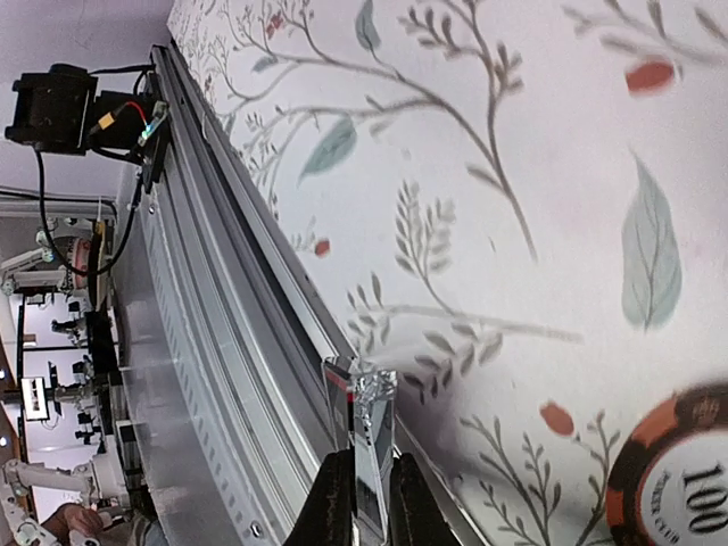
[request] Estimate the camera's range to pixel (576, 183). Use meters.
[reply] Pixel (576, 183) lies at roughly 0.066 m from the camera.
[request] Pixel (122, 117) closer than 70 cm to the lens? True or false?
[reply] true
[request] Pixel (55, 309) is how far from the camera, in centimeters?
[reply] The estimated depth of pixel (55, 309) from the camera is 296.9 cm.
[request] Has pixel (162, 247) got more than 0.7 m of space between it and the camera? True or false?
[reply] false
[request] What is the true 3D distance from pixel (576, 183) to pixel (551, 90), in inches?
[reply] A string stretched from pixel (576, 183) to pixel (551, 90) would measure 0.8 in.
